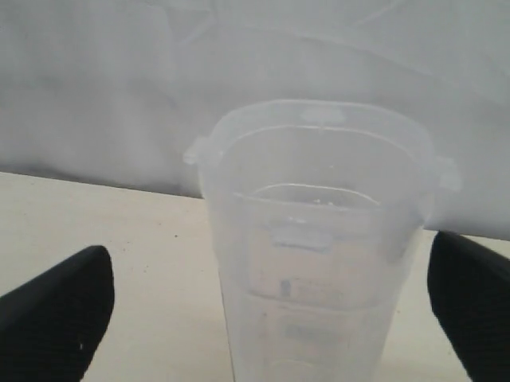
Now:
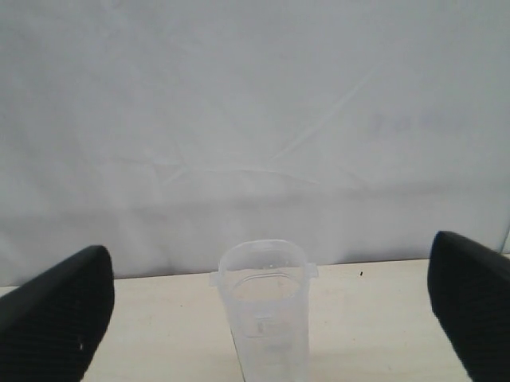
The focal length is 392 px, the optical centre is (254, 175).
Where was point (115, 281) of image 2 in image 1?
[101, 187]
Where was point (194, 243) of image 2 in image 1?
[213, 154]
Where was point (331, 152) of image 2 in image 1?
[474, 20]
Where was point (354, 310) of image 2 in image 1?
hidden
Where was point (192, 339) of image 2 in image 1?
[176, 284]
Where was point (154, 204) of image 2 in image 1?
[163, 78]
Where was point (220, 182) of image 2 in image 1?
[266, 54]
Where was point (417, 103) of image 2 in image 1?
out of view
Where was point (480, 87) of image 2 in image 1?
out of view
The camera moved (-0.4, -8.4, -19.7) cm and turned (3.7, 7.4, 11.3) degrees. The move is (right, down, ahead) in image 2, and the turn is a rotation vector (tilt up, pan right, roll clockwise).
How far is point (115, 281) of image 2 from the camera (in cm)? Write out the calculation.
Same point in image 1: (101, 187)
Lens distortion: small
Without the rotation = (101, 187) rotated by (-3.7, -7.4, -11.3) degrees = (47, 251)
Disparity in x = 47 - 115 = -68 px
Pixels from centre = 47 - 254 = -207 px
Depth = (focal length * move right - pixels from centre * move ahead) / disparity = (392 * (-0.4) - (-207) * (-19.7)) / (-68) = (-156.8 - 4077.9) / (-68) = -4234.7 / (-68) = 62.3 cm
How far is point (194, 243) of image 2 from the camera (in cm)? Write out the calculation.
Same point in image 1: (213, 154)
Lens distortion: small
Without the rotation = (213, 154) rotated by (-3.7, -7.4, -11.3) degrees = (160, 193)
Disparity in y = 193 - 243 = -50 px
Pixels from centre = 193 - 175 = 18 px
Depth = (focal length * move down - pixels from centre * move ahead) / disparity = (392 * (-8.4) - 18 * (-19.7)) / (-50) = (-3292.8 - (-354.6)) / (-50) = -2938.2 / (-50) = 58.8 cm
